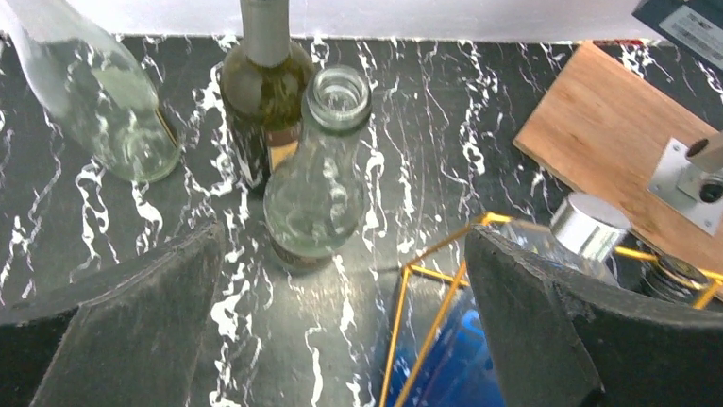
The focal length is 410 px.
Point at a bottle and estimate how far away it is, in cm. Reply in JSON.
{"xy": [93, 90], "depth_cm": 30.5}
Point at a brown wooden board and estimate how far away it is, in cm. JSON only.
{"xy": [605, 121], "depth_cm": 55.2}
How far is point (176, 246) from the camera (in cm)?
11.5
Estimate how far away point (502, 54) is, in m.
0.581
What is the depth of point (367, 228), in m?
0.468
